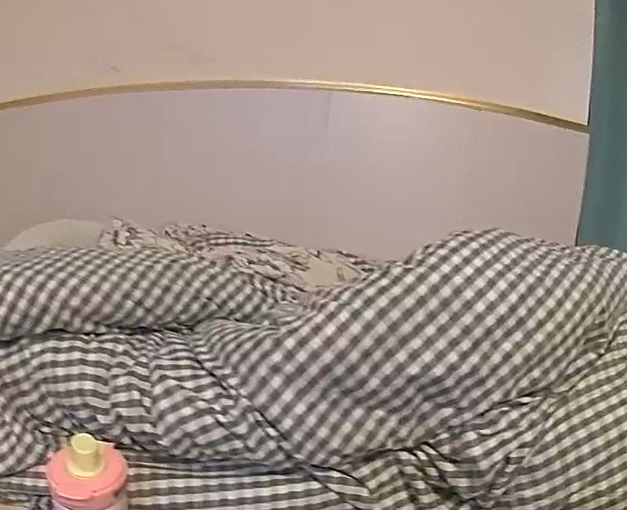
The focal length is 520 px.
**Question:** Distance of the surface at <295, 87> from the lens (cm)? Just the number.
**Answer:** 132.2

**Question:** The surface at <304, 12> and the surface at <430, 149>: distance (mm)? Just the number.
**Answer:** 500

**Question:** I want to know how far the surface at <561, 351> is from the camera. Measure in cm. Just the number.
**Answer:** 54.5

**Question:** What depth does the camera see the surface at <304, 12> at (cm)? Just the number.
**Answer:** 128.4

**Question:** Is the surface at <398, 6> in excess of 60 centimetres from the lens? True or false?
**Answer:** True

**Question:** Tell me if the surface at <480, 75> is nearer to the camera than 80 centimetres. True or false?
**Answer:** False

